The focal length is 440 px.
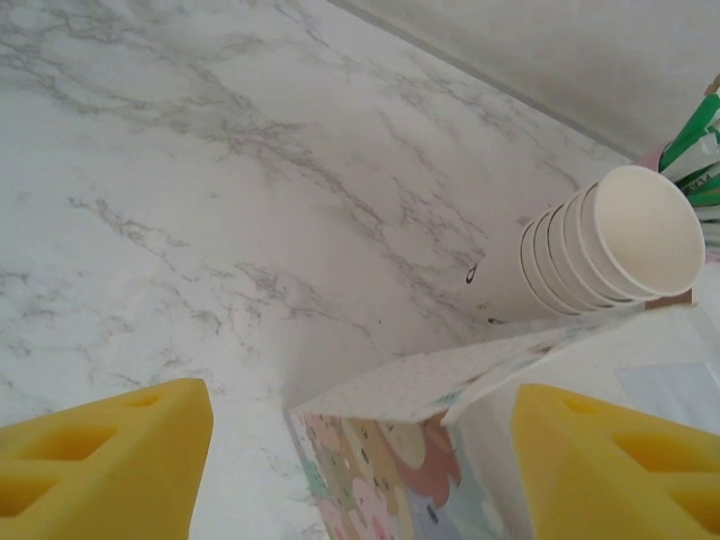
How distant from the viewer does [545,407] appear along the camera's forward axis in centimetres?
7.9

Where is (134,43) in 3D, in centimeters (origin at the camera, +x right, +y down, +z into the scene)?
(-20.8, -21.0, 40.5)

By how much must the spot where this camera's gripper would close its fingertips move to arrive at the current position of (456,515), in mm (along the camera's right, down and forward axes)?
(28, 44, 35)

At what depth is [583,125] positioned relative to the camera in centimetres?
57.9

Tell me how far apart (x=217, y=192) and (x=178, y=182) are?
34 mm

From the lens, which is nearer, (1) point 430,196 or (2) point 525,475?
(2) point 525,475

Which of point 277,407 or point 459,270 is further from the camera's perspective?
point 459,270

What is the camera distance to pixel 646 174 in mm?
290

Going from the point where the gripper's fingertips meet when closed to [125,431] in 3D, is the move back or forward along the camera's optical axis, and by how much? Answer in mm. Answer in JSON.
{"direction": "back", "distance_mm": 27}

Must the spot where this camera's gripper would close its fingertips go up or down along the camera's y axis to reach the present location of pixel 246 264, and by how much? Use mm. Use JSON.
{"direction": "up", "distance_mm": 33}

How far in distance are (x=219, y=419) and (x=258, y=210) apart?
18.0 centimetres

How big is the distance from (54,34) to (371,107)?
0.978ft

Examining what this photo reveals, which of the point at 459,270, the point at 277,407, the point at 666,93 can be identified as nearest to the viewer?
the point at 277,407

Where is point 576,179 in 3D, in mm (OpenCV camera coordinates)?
(273, -112, 543)

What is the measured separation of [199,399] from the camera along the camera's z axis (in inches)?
3.52

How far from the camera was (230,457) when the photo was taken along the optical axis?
0.333m

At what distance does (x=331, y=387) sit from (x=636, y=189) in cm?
27.2

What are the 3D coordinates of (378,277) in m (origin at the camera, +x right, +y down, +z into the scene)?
(0.020, 0.008, 0.417)

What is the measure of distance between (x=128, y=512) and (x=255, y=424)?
0.298 meters

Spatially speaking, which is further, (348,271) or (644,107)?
(644,107)

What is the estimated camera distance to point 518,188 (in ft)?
1.664

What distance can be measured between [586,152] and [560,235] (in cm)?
33.7

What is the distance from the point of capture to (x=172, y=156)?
38.6 cm

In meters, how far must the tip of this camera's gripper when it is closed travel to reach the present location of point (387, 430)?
0.071

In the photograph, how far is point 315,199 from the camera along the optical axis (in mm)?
419

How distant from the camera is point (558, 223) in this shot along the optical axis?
305mm

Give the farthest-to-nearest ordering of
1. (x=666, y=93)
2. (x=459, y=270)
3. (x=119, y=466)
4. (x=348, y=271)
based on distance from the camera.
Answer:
(x=666, y=93) > (x=459, y=270) > (x=348, y=271) > (x=119, y=466)
